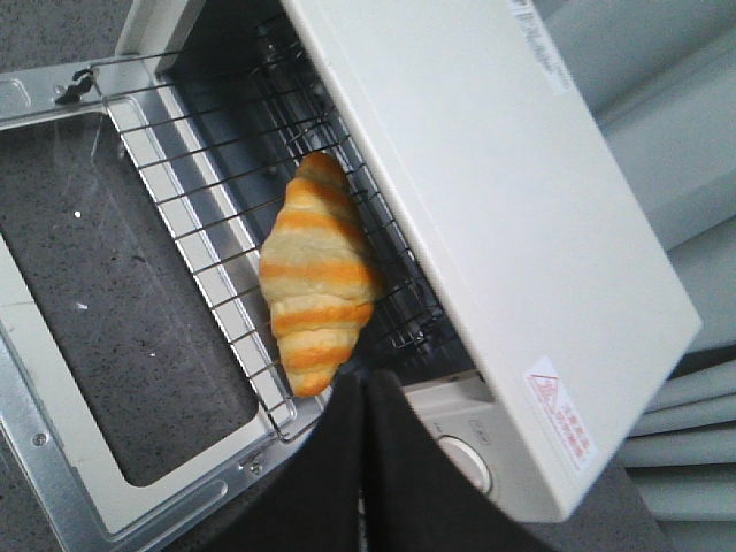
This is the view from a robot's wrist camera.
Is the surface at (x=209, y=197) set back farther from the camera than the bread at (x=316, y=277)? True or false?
True.

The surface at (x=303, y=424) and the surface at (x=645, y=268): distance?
About 25.7 centimetres.

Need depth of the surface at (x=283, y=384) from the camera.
About 37.5 centimetres.

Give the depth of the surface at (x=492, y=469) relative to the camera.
About 29.0 centimetres.

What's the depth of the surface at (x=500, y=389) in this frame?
About 26.3 centimetres.

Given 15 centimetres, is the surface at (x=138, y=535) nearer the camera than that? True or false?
False.

